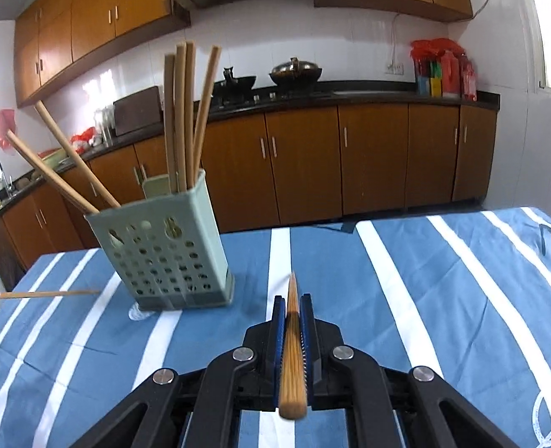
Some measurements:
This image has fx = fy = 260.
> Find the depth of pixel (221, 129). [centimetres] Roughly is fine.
Pixel (221, 129) appears at a camera distance of 126 centimeters.
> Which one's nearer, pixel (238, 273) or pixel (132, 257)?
Measured from the camera, the closer of pixel (238, 273) and pixel (132, 257) is pixel (132, 257).
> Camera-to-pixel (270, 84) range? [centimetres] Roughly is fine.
The depth of pixel (270, 84) is 164 centimeters.
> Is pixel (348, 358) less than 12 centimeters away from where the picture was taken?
Yes
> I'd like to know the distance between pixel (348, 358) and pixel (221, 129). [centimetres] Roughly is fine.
Pixel (348, 358) and pixel (221, 129) are 134 centimeters apart.
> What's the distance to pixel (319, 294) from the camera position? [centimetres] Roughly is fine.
The picture puts pixel (319, 294) at a depth of 28 centimeters.
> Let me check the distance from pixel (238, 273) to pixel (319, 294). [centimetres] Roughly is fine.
Pixel (238, 273) and pixel (319, 294) sit about 11 centimeters from each other.
